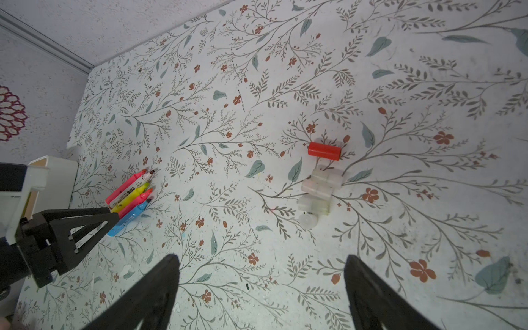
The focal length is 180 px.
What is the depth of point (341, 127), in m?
0.24
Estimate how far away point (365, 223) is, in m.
0.20
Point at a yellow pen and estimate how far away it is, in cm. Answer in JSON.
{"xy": [140, 189], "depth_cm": 35.7}
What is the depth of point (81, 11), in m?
0.49
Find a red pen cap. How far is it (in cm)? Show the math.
Pixel: (321, 150)
Endpoints: (308, 148), (340, 154)
Size in pixels = √((340 − 308)² + (154 − 148)²) = 33 px
True size ≈ 3.8 cm
Distance from the camera = focal length × true size ÷ size in pixels = 180 × 3.8 ÷ 33 = 20.7 cm
